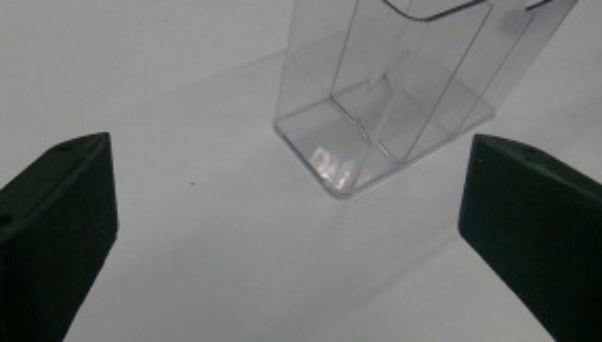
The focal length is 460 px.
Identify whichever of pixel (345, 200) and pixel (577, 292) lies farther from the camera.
pixel (345, 200)
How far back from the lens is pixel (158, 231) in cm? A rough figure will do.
20 cm
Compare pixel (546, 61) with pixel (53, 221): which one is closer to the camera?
pixel (53, 221)
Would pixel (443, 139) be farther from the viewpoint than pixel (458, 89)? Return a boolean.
true
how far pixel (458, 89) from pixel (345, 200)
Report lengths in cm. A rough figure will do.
7 cm
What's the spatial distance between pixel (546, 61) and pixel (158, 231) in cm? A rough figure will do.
28 cm
